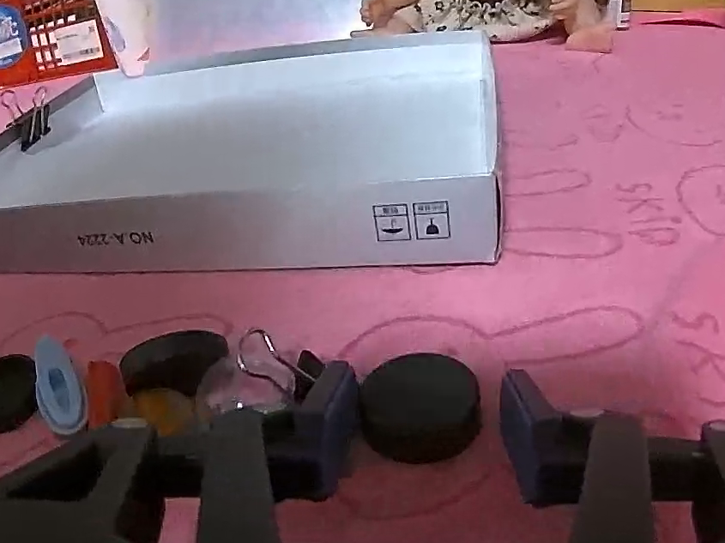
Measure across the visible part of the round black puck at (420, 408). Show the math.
True size ≈ 2.8 cm
Endpoints: (417, 353), (423, 462)
Size in the image = sqrt((423 - 417)^2 + (462 - 353)^2) = 109 px
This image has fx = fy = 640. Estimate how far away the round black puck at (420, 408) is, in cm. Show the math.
Distance = focal length * true size / size in the image = 640 * 2.8 / 109 = 16.4 cm
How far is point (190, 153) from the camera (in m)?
0.35
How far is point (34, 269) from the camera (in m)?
0.25
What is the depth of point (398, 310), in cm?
21.7
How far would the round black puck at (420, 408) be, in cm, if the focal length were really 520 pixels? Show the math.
Distance = focal length * true size / size in the image = 520 * 2.8 / 109 = 13.4 cm
